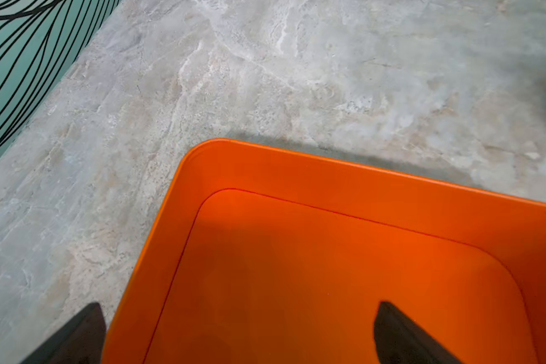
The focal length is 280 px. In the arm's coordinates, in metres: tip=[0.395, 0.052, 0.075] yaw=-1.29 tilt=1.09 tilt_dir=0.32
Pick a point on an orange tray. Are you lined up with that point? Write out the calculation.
Orange tray: pixel (287, 238)
Spot straight below the gripper: (246, 334)
Gap right in the image ≈ 0.026 m
Gap up in the image ≈ 0.046 m
Image right, in the arm's axes = (cos(yaw), sin(yaw)) = (cos(-1.29), sin(-1.29)) = (0.277, -0.961)
Image up, in the arm's axes = (-sin(yaw), cos(yaw)) = (0.961, 0.277)
Move = gap right · image right + gap up · image up = 0.026 · (0.277, -0.961) + 0.046 · (0.961, 0.277) = (0.051, -0.012) m
New position = tip + move = (0.395, 0.052) + (0.051, -0.012) = (0.446, 0.040) m
Length of the move = √(0.051² + (-0.012)²) = 0.052 m
Lined up (within 0.02 m)? 0.052 ≥ 0.02, so no
